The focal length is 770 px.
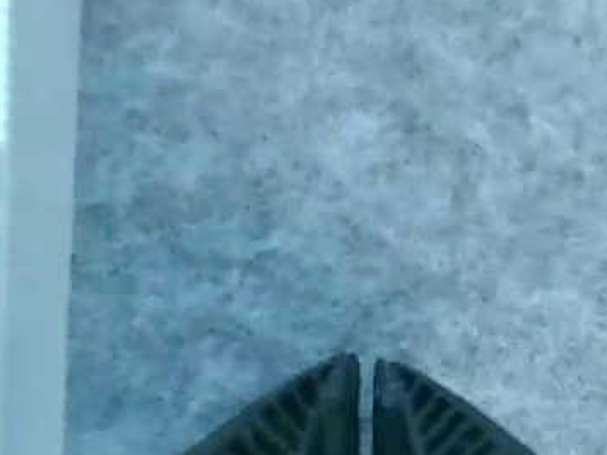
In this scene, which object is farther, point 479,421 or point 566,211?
point 566,211

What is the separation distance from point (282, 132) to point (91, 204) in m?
0.037

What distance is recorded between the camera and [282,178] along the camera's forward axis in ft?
0.479

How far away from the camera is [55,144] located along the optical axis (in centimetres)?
15.1

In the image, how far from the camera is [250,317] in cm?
14.4

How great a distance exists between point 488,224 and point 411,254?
1.6cm

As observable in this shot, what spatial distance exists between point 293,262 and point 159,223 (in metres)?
0.025

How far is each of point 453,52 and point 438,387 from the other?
0.067 metres

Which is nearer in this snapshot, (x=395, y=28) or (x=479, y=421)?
(x=479, y=421)

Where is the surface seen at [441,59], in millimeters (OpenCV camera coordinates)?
(26, -32, 146)

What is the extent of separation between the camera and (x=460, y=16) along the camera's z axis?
0.146 m

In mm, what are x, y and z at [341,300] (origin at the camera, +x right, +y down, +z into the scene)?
(7, 13, 143)

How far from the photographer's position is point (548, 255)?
14.0 cm

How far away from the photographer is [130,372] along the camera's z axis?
14.5 centimetres

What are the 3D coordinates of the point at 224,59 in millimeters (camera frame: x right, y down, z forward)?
(-14, -32, 149)

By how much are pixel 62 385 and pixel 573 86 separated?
0.109 metres

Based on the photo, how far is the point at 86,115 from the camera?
0.493 ft

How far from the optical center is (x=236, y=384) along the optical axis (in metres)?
0.144

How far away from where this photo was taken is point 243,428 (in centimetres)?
10.8

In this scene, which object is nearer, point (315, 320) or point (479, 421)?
point (479, 421)

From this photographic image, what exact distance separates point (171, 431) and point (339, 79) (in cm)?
7.1
